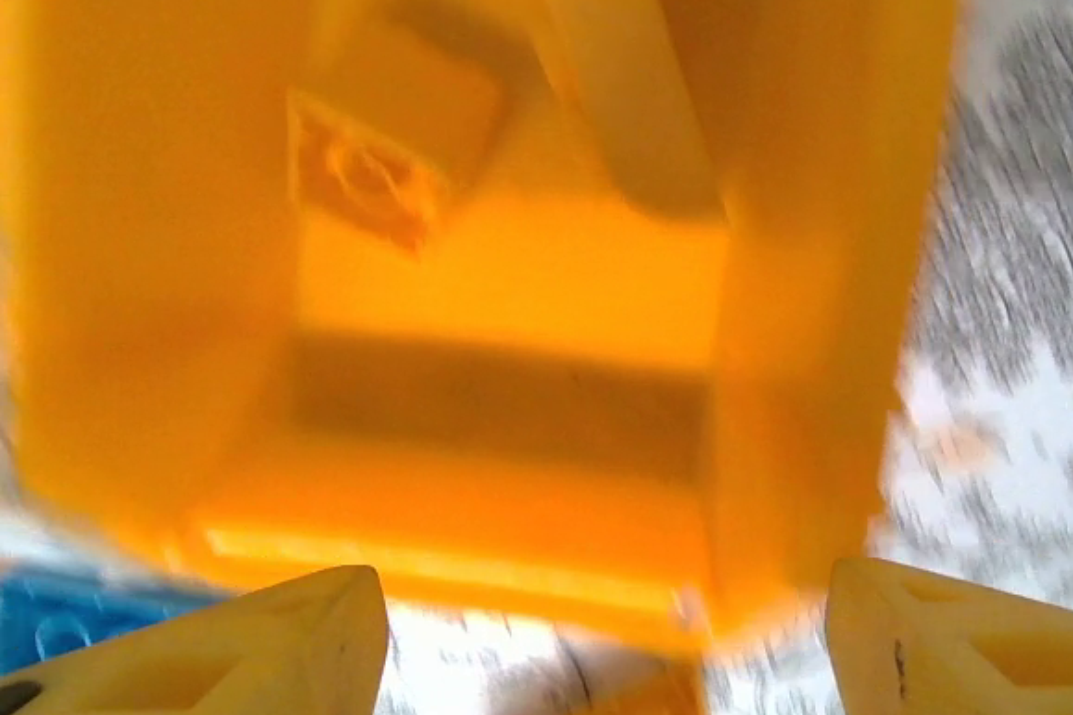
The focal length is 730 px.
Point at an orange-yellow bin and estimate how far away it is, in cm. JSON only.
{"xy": [590, 402], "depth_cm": 16.9}
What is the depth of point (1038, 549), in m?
0.172
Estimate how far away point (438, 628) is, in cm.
18.2
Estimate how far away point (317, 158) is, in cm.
13.9
